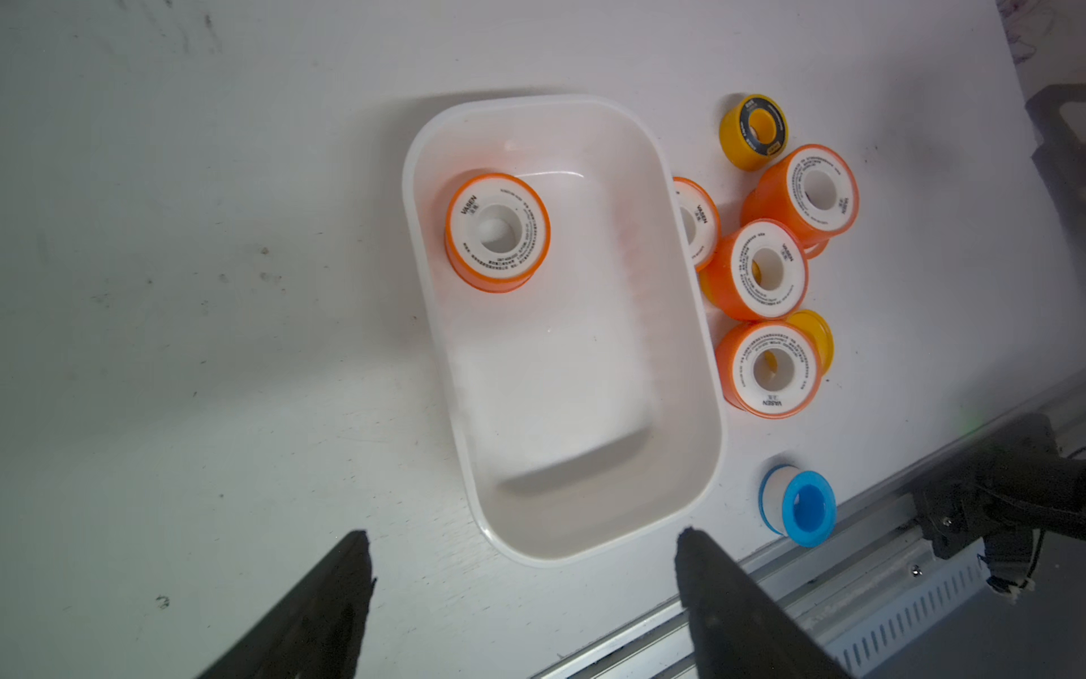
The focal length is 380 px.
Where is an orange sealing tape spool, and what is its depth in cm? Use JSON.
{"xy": [495, 220], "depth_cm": 26.6}
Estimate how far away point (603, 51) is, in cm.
30.9
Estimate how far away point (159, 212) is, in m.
0.225
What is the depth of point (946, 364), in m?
0.383
